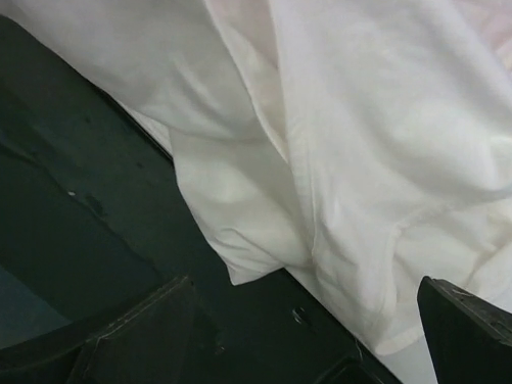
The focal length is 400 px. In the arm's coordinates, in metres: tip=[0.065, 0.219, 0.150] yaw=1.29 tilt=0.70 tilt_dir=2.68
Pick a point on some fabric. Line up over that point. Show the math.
Fabric: pixel (369, 137)
Going straight down, the gripper lands at: (275, 228)
Gap right in the picture ≈ 0.050 m
Gap up in the picture ≈ 0.056 m
Picture right, in the arm's axes = (cos(yaw), sin(yaw)) = (cos(1.29), sin(1.29)) = (0.277, 0.961)
Picture up, in the arm's axes = (-sin(yaw), cos(yaw)) = (-0.961, 0.277)
Move = gap right × picture right + gap up × picture up = 0.050 × (0.277, 0.961) + 0.056 × (-0.961, 0.277) = (-0.040, 0.064) m
Goal = tip + move = (0.065, 0.219) + (-0.040, 0.064) = (0.025, 0.283) m
Distance to move = √((-0.040)² + 0.064²) = 0.075 m
Lined up before the move (within 0.02 m)? 0.075 ≥ 0.02, so no
